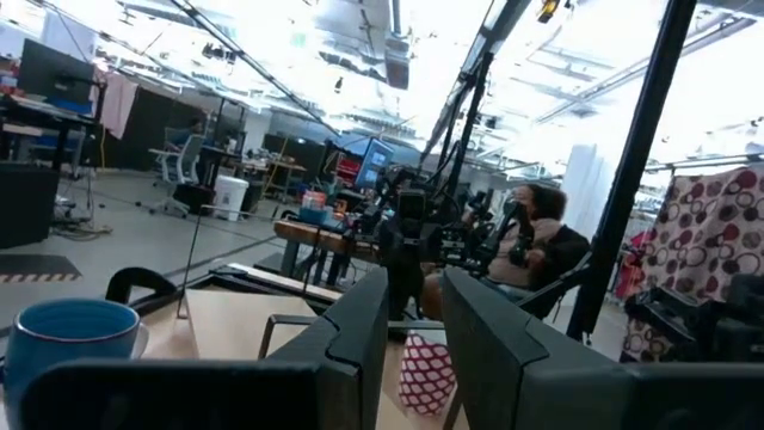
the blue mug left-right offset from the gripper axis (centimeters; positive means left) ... 30.2
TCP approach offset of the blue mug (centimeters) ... 20.0
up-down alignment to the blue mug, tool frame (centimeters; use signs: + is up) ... -16.1
